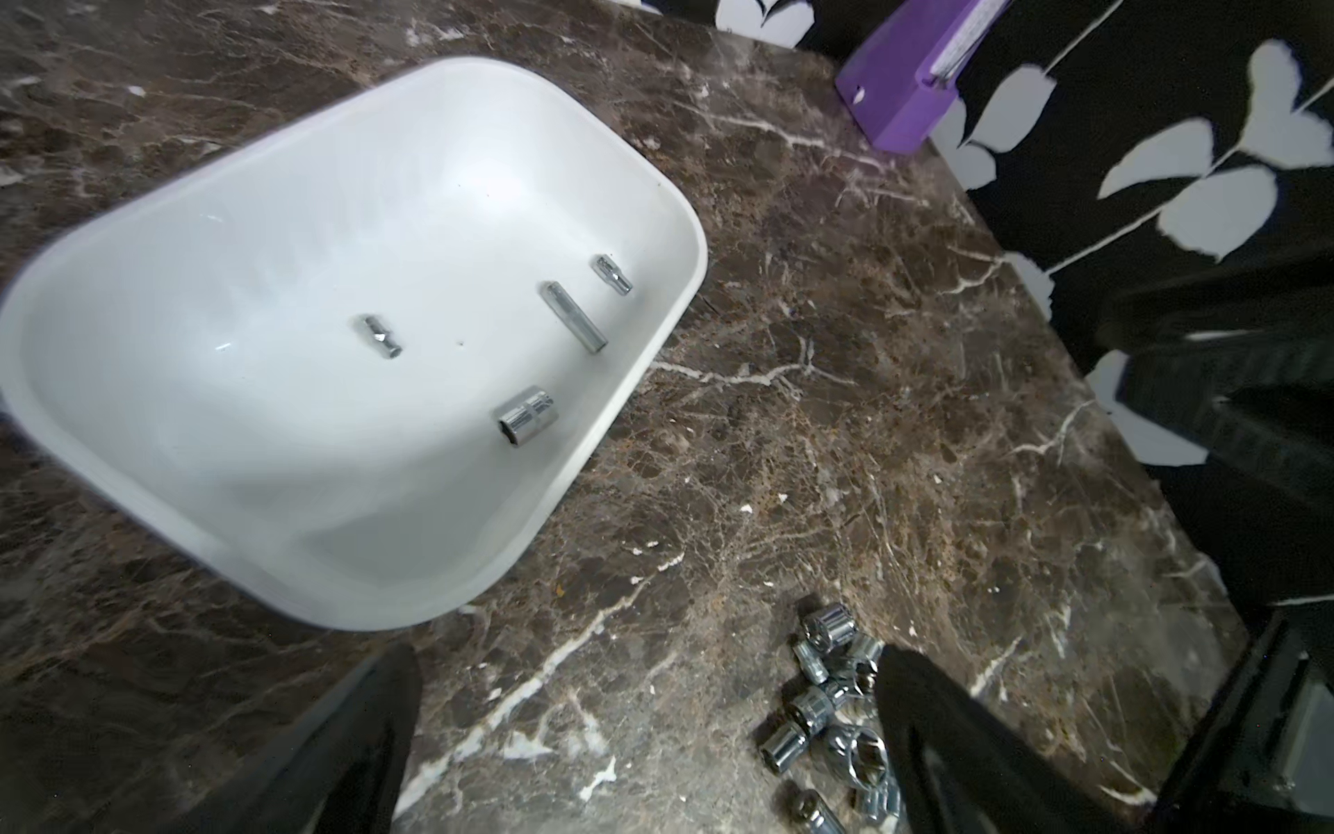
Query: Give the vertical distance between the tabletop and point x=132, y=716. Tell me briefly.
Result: Relative to the tabletop, the height of point x=132, y=716 is 0.0 centimetres.
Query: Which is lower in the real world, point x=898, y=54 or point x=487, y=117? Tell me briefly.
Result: Of point x=898, y=54 and point x=487, y=117, point x=487, y=117 is lower.
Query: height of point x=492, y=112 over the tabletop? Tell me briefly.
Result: Relative to the tabletop, the height of point x=492, y=112 is 3.9 centimetres.
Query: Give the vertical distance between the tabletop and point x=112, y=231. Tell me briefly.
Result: Point x=112, y=231 is 6.1 centimetres above the tabletop.
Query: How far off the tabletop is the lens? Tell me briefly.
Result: The camera is 22.8 centimetres above the tabletop.
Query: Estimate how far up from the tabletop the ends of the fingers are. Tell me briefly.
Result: The tool tip's height over the tabletop is 12.9 centimetres.
